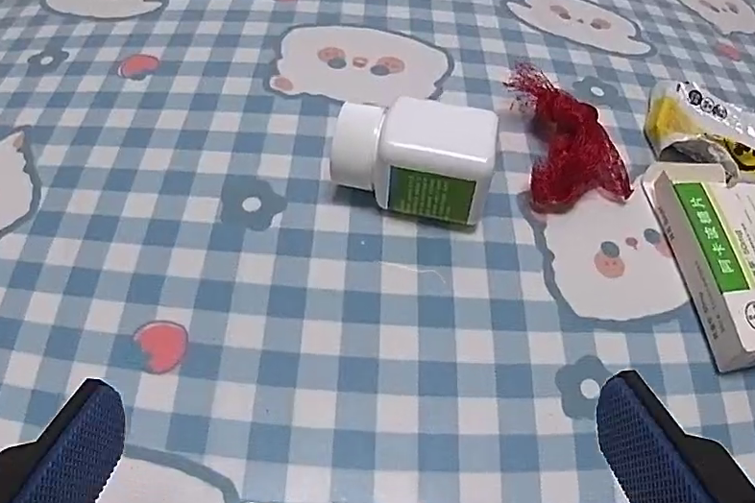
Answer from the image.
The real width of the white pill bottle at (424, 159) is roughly 67mm.
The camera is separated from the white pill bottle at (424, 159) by 233mm.
